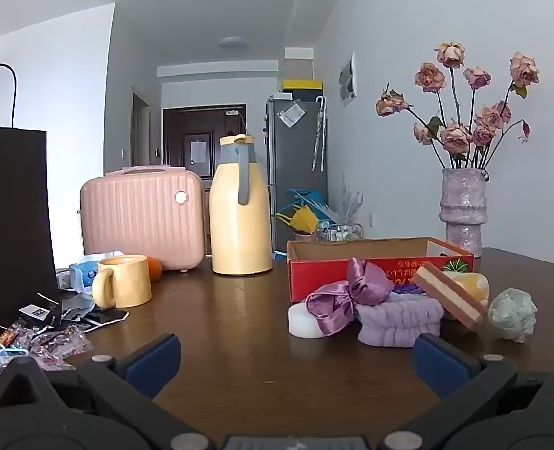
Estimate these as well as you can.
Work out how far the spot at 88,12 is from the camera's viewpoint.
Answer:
Roughly 261.9 cm.
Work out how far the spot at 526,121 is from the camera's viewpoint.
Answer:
Roughly 84.1 cm.
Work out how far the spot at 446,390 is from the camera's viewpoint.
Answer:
Roughly 10.2 cm.
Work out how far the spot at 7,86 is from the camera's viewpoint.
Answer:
Roughly 258.4 cm.
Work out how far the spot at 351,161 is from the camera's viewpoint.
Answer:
Roughly 267.4 cm.
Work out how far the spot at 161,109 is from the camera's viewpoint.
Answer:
Roughly 486.8 cm.
